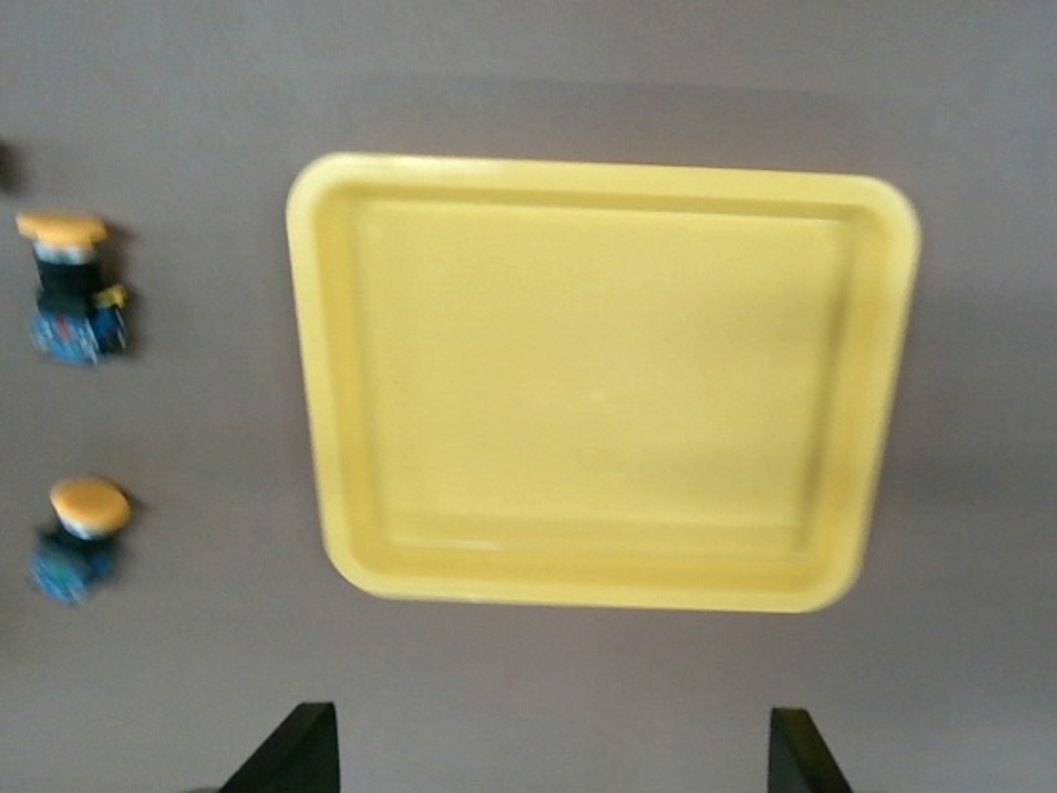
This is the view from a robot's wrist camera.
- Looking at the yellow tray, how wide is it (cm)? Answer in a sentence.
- That'd be about 33.7 centimetres.
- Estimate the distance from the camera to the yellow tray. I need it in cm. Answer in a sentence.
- I'd say 44.2 centimetres.
